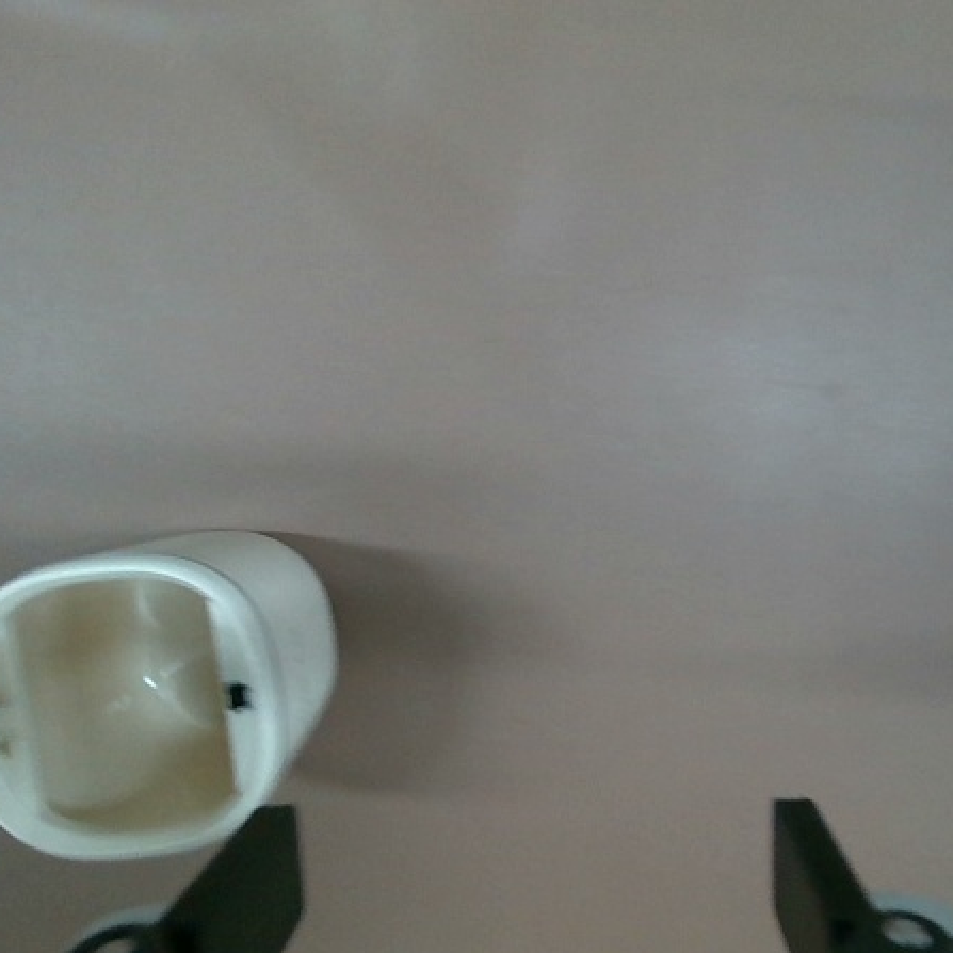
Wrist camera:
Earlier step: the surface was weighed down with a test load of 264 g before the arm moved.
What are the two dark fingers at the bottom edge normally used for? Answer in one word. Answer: Gripping
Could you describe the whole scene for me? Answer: A hollow, off-white object with a rounded rim sits at the lower left on a plain, greyish-beige surface, casting a soft shadow to its right. Two dark gripper fingers poke in from the bottom corners, and the rest of the surface looks empty.
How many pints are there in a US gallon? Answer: There are 8 pints in a US gallon.
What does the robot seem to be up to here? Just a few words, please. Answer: Possibly approaching a white container
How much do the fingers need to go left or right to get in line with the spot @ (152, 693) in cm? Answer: left: 22.1
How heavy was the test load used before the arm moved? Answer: The test load was 264 g.
